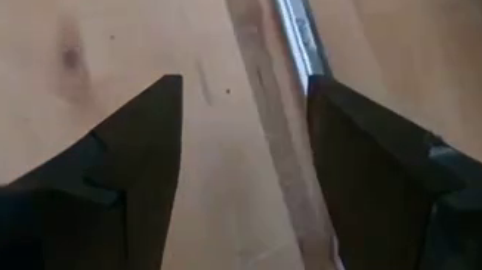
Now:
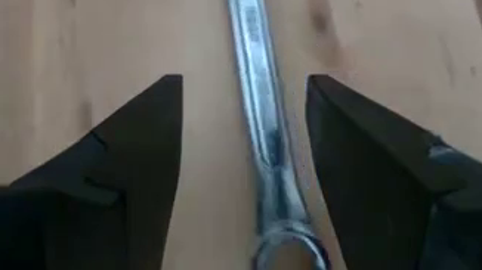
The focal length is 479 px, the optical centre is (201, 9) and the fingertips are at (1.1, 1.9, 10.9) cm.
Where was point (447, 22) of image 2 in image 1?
[204, 45]
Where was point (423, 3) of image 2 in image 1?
[180, 28]
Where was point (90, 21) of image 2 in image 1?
out of view
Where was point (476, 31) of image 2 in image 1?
[233, 51]
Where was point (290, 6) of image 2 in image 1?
[38, 45]
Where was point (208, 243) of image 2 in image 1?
out of view
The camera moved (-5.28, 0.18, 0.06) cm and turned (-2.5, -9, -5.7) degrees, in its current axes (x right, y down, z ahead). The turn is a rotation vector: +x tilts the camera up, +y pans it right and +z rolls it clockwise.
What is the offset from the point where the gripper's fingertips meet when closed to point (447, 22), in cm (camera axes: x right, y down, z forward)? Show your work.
Match in image 1: (204, 45)
Lens distortion: small
With the camera's turn undone = (204, 45) rotated by (2.5, 9, 5.7) degrees = (277, 28)
Shift in x = 277 - 447 = -170 px
Pixels from centre = 277 - 201 = 76 px
Depth = (focal length · move right - pixels from centre · move ahead) / shift = (479 · (-5.28) - 76 · 0.06) / (-170) = (-2529.12 - 4.56) / (-170) = -2533.68 / (-170) = 14.9 cm
Right of the camera = (x - centre x) · depth / focal length = (447 - 201) · 14.9 / 479 = 7.7 cm
Down from the camera = (y - centre y) · depth / focal length = (22 - 9) · 14.9 / 479 = 0.4 cm
From the fingertips = (right, down, depth) - fingertips = (7.7, 0.4, 14.9) - (1.1, 1.9, 10.9) = (6.6, -1.5, 4.0) cm
Between the fingers? no
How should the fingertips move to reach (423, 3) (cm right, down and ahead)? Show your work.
Match in image 1: (180, 28)
Lens distortion: small
With the camera's turn undone = (180, 28) rotated by (2.5, 9, 5.7) degrees = (255, 9)
Shift in x = 255 - 423 = -168 px
Pixels from centre = 255 - 201 = 54 px
Depth = (focal length · move right - pixels from centre · move ahead) / shift = (479 · (-5.28) - 54 · 0.06) / (-168) = (-2529.12 - 3.24) / (-168) = -2532.36 / (-168) = 15.1 cm
Right of the camera = (x - centre x) · depth / focal length = (423 - 201) · 15.1 / 479 = 7.0 cm
Down from the camera = (y - centre y) · depth / focal length = (3 - 9) · 15.1 / 479 = -0.2 cm
From the fingertips = (right, down, depth) - fingertips = (7.0, -0.2, 15.1) - (1.1, 1.9, 10.9) = (5.9, -2.1, 4.2) cm
Between the fingers? no
